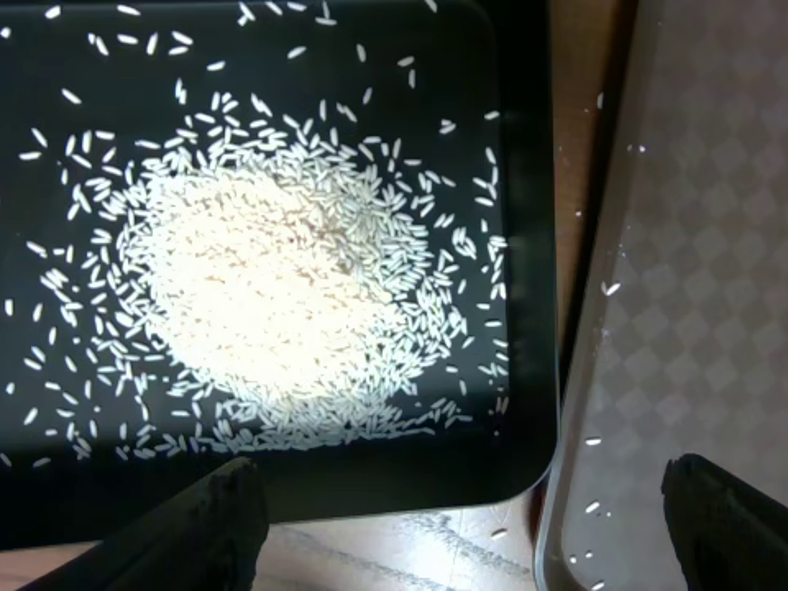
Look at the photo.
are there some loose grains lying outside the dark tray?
yes, a few grains have ended up outside it.
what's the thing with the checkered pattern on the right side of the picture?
it looks like a grayish-brown tray with a checkered surface.
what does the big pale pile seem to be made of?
it seems to be made of uncooked white rice grains.
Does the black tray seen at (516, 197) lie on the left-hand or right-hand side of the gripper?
From what I can see, right.
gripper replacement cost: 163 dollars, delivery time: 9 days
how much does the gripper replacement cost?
the gripper replacement costs 163 dollars.
